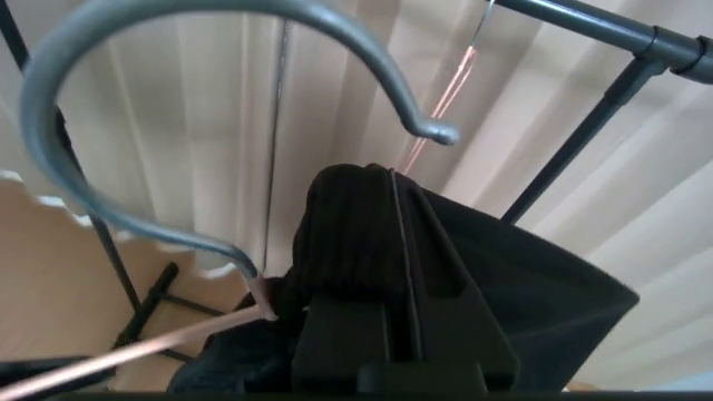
From the viewpoint of this shot, is the spot at pixel x=182, y=187 under 1.4 ft away? (yes/no) Answer: no
How far is the spot at pixel x=166, y=290 from where the picture was taken? Answer: Estimated at 4.1 ft.
Does the spot at pixel x=124, y=333 sit beyond the 8.1 ft mark from the camera? (yes/no) Answer: no
